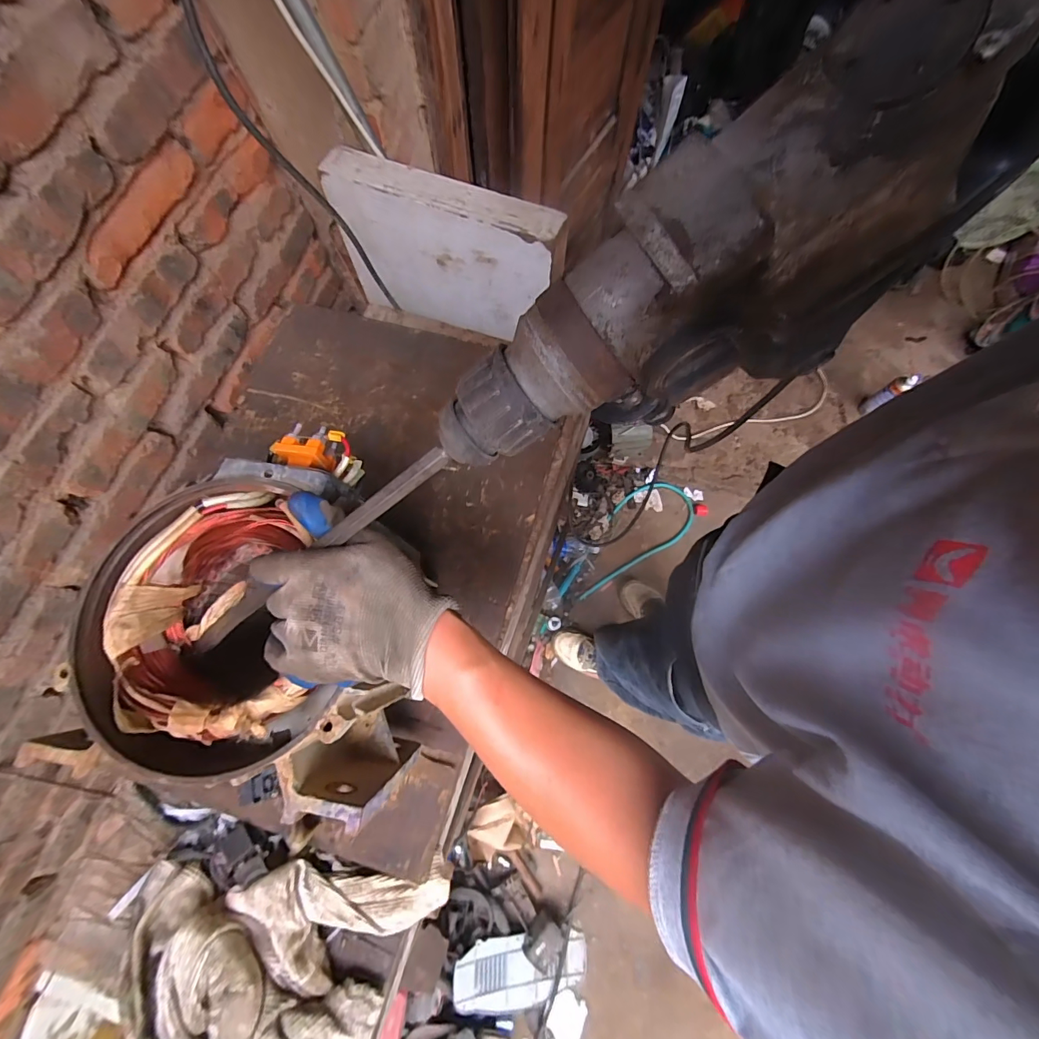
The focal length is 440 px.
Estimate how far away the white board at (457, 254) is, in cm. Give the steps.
Edges: (323, 192), (561, 263)
True span ≈ 38.9 cm
Span in the image = √((561 - 323)² + (263 - 192)²) = 248 px
Depth = focal length × true span / span in the image = 440 × 38.9 / 248 = 69.0 cm
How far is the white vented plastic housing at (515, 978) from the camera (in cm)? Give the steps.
Edges: (452, 982), (586, 967)
True span ≈ 34.7 cm
Span in the image = √((586 - 452)² + (982 - 967)²) = 135 px
Depth = focal length × true span / span in the image = 440 × 34.7 / 135 = 113.1 cm
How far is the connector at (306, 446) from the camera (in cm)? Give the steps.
Edges: (269, 448), (336, 460)
True span ≈ 6.5 cm
Span in the image = √((336 - 269)² + (460 - 448)²) = 68 px
Depth = focal length × true span / span in the image = 440 × 6.5 / 68 = 42.1 cm
